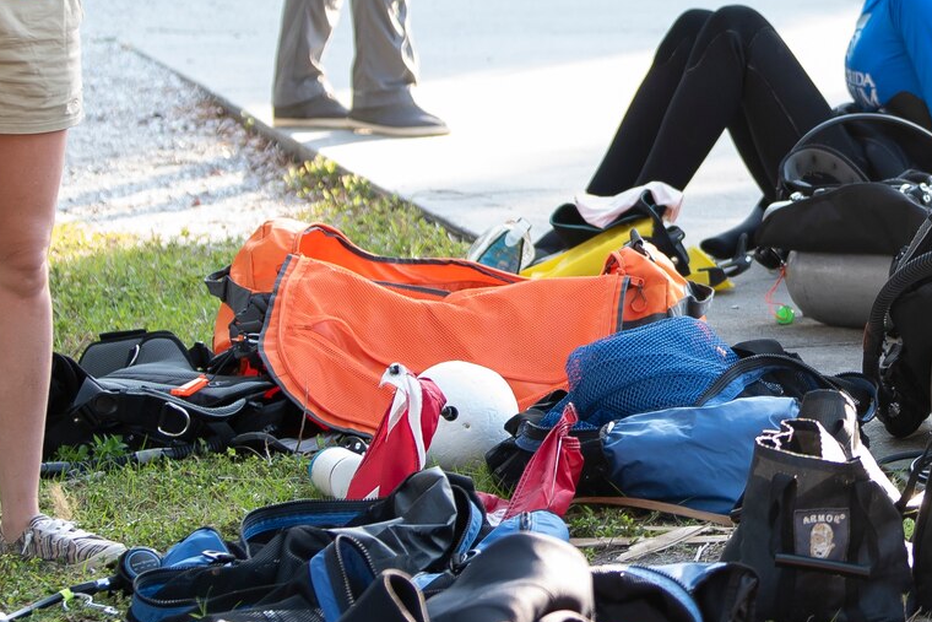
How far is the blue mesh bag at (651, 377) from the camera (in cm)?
889.1
